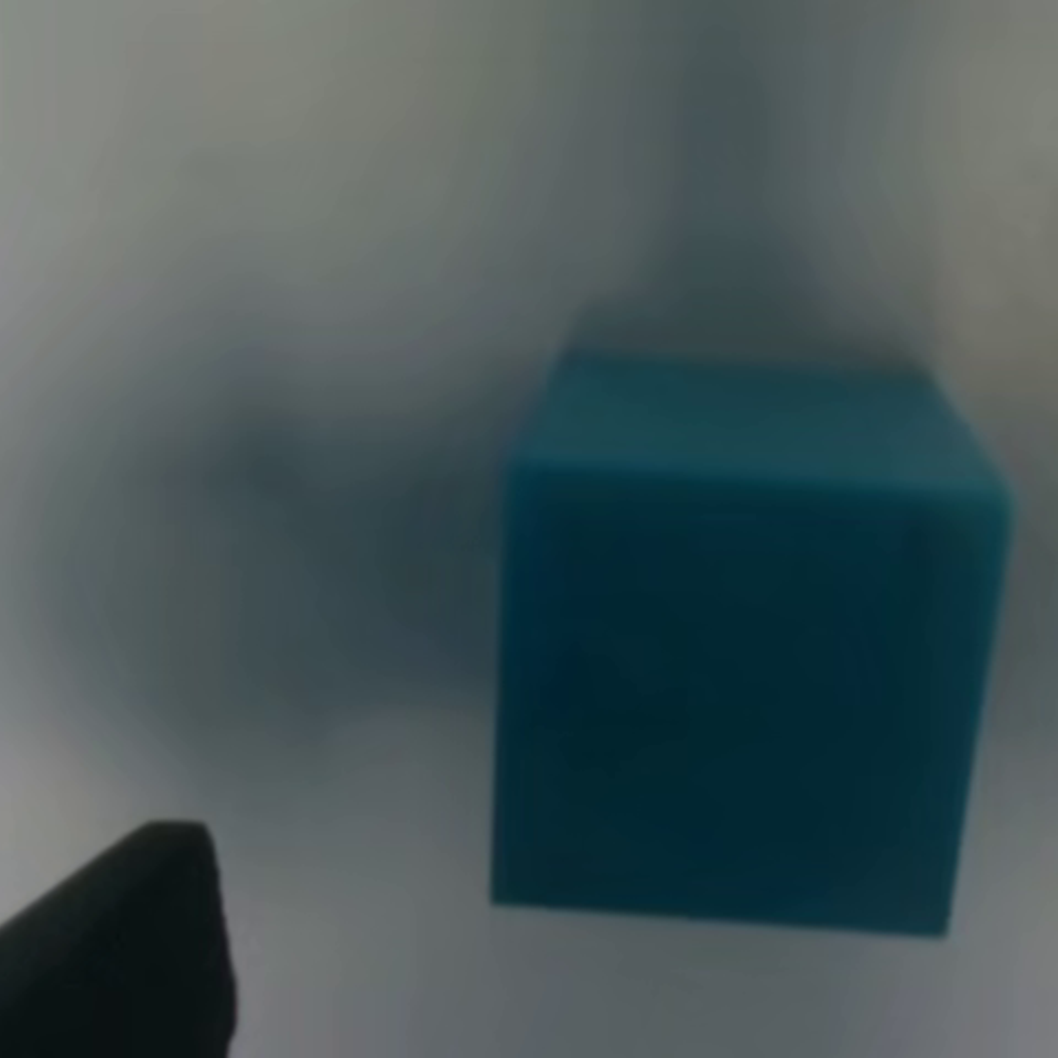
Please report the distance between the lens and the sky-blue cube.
About 11.0 cm from the camera.
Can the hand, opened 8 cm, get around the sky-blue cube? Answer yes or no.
Yes
